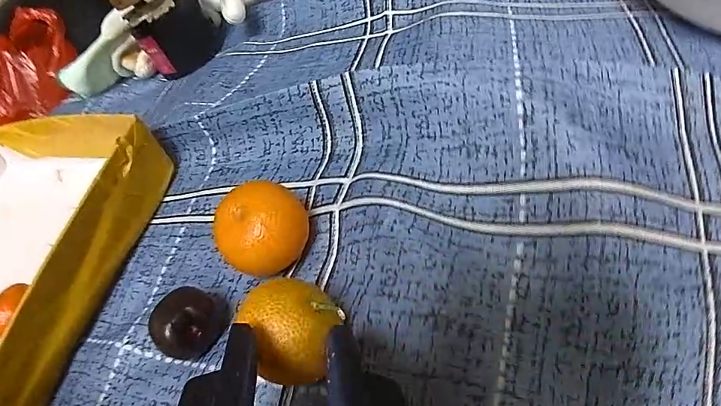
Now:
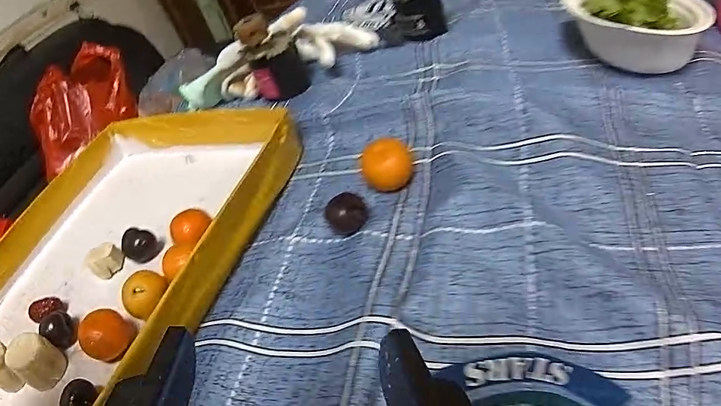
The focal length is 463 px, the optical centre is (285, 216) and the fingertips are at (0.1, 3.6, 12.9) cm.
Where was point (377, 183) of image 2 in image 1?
[239, 264]
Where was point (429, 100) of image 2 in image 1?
[357, 87]
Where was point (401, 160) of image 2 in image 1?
[276, 228]
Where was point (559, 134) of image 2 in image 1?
[592, 179]
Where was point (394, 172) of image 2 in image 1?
[263, 252]
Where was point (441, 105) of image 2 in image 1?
[375, 97]
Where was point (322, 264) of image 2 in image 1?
[150, 405]
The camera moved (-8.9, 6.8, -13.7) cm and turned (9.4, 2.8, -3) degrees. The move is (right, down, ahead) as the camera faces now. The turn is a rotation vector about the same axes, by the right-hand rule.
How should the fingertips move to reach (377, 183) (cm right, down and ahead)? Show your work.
Match in image 1: (239, 264)
Lens distortion: small
With the camera's turn undone = (239, 264) rotated by (-9.4, -2.8, 3) degrees = (210, 340)
Disparity in x = 210 - 377 = -167 px
Pixels from centre = 210 - 285 = -75 px
Depth = (focal length * move right - pixels from centre * move ahead) / disparity = (463 * (-8.9) - (-75) * (-13.7)) / (-167) = (-4120.7 - 1027.5) / (-167) = -5148.2 / (-167) = 30.8 cm
Right of the camera = (x - centre x) * depth / focal length = (377 - 285) * 30.8 / 463 = 6.1 cm
Down from the camera = (y - centre y) * depth / focal length = (183 - 216) * 30.8 / 463 = -2.2 cm
From the fingertips = (right, down, depth) - fingertips = (6.1, -2.2, 30.8) - (0.1, 3.6, 12.9) = (6.0, -5.8, 17.9) cm
Is that point where the fingertips would close? no
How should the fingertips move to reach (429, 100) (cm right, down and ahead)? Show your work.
Match in image 1: (357, 87)
Lens distortion: too large to triangulate
Estimated depth ~ 33.9 cm
Right of the camera ~ 11.2 cm
Down from the camera ~ -9.0 cm
From the fingertips = (right, down, depth) - fingertips = (11.2, -9.0, 33.9) - (0.1, 3.6, 12.9) = (11.1, -12.6, 21.0) cm
Is that point where the fingertips would close? no
